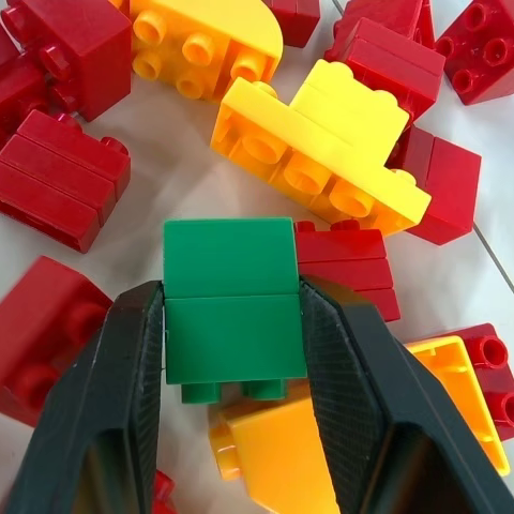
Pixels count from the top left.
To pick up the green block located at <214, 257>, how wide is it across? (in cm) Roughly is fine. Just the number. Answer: 2
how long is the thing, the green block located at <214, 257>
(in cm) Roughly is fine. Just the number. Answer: 3
